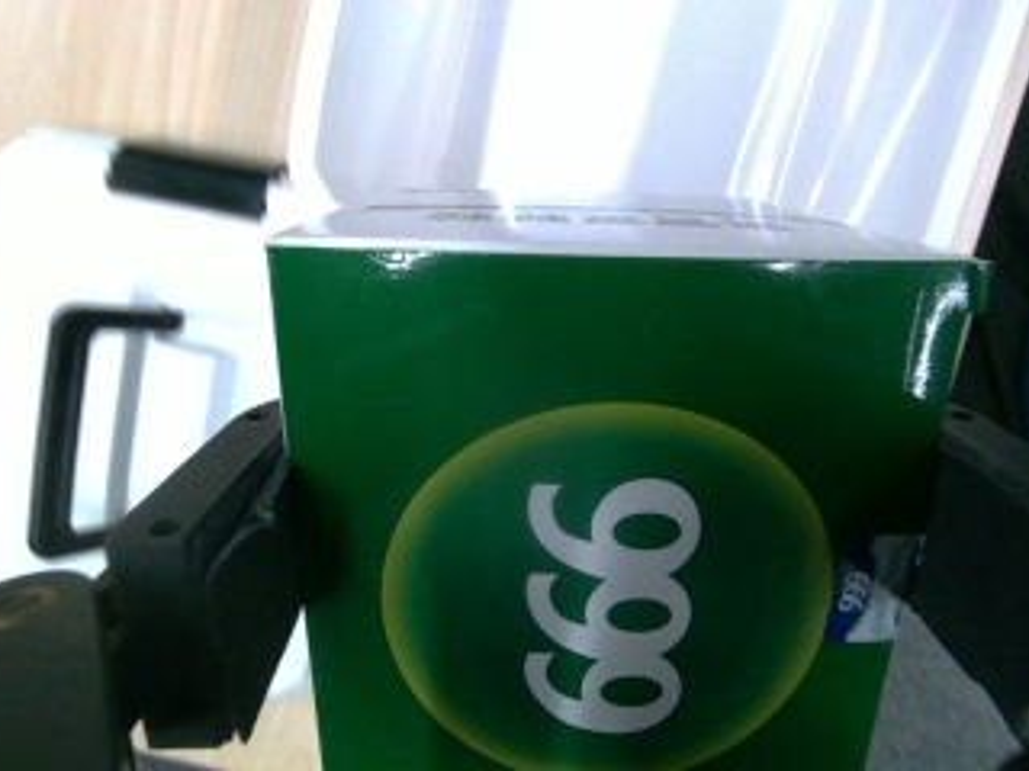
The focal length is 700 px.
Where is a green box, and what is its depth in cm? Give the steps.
Pixel: (615, 390)
Edge pixels: (308, 482), (932, 478)
Size in the image = √((932 − 308)² + (482 − 478)²) = 624 px
Actual size ≈ 7.1 cm
Depth = focal length × actual size ÷ size in the image = 700 × 7.1 ÷ 624 = 8.0 cm
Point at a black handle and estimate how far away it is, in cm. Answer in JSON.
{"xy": [53, 538], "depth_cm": 27.5}
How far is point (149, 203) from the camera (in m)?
0.291
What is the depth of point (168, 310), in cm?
29.7
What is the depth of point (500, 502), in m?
0.078
